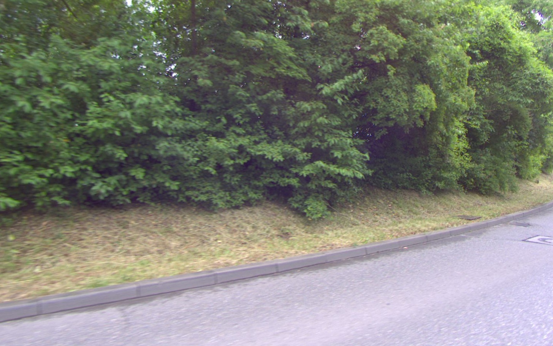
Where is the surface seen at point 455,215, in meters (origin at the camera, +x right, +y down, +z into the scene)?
(4.66, 1.07, 10.47)

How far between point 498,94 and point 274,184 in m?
9.51

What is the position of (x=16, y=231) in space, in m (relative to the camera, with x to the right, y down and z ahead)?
(-3.84, 0.83, 5.31)

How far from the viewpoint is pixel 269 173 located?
8.34 meters

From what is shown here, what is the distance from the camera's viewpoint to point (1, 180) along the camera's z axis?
5.33 m

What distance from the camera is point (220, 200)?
7321 mm

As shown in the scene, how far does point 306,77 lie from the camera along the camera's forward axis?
8.23 meters

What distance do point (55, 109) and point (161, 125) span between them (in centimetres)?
165

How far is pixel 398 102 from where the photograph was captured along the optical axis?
8.80 meters

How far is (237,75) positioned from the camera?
25.5 ft

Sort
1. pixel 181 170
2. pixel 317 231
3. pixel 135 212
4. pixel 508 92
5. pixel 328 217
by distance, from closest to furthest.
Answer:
pixel 135 212 < pixel 181 170 < pixel 317 231 < pixel 328 217 < pixel 508 92

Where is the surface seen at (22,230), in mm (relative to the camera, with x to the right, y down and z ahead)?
(-3786, 821, 5384)

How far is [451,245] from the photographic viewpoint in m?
7.49

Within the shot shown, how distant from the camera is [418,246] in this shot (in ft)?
23.9

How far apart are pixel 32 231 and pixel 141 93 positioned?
8.76 feet

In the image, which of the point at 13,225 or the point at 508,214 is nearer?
the point at 13,225

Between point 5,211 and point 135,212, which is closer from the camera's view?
point 5,211

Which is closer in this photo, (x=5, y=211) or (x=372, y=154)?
(x=5, y=211)

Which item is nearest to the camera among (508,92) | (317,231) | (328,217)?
(317,231)

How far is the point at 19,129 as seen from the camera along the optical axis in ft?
17.3

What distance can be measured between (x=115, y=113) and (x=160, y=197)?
1.92m

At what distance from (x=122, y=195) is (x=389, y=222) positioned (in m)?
5.84

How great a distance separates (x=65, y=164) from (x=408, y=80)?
8345 millimetres
